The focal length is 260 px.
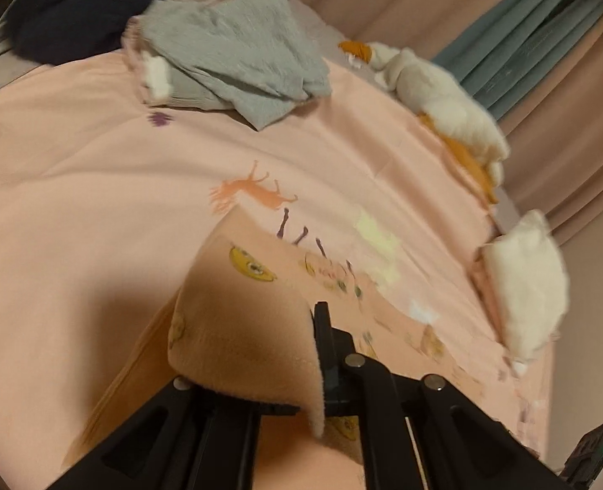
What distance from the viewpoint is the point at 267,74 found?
257 mm

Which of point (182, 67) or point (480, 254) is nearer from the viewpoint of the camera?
point (182, 67)

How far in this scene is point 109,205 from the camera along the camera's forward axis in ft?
0.444

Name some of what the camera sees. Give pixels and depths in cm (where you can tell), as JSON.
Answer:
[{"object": "crumpled grey garment", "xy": [241, 63], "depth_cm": 23.8}, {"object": "bed", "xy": [79, 187]}, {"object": "dark navy garment", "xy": [79, 9]}]

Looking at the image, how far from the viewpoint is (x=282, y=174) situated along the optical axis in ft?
0.808

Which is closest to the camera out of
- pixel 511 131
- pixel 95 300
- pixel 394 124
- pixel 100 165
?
pixel 95 300

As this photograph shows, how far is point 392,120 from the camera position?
35.4 centimetres

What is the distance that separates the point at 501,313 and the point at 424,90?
0.540m

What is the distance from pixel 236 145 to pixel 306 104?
16.3cm

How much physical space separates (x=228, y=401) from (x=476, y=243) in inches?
17.90

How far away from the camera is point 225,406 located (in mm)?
62

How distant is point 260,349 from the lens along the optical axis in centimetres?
7.6

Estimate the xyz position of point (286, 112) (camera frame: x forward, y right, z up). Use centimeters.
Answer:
(29.4, -2.0, 16.7)

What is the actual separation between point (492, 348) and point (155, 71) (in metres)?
0.599

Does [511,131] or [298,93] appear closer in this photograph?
[298,93]

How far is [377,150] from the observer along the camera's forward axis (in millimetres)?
351

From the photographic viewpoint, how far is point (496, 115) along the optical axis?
763mm

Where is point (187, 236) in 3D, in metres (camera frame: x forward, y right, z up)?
(0.162, -0.077, 0.006)
